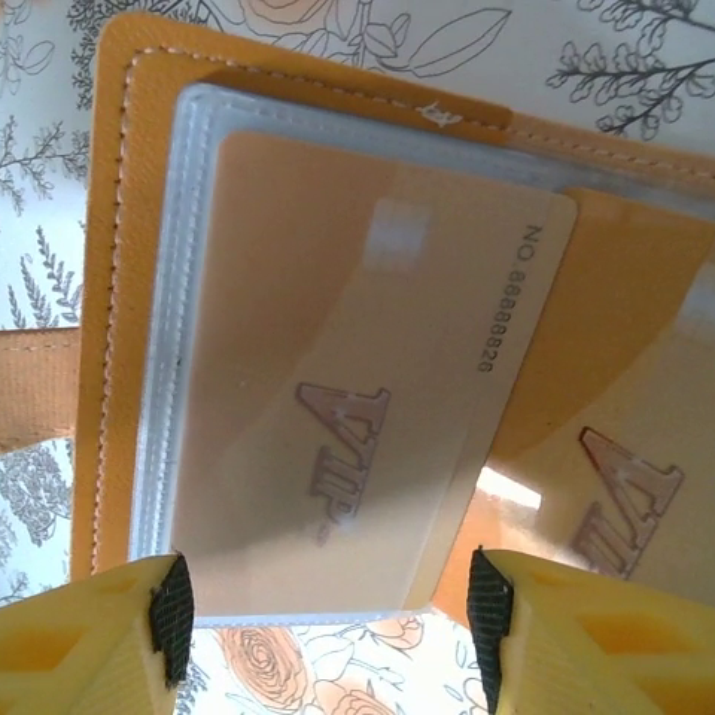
### Moving the orange card holder at x=122, y=224 away from the photo's centre by pushing: which side is the pusher on, left or right?
Right

### If the photo were rotated 180 degrees, which side would the orange card holder at x=122, y=224 end up on, left or right?
Right

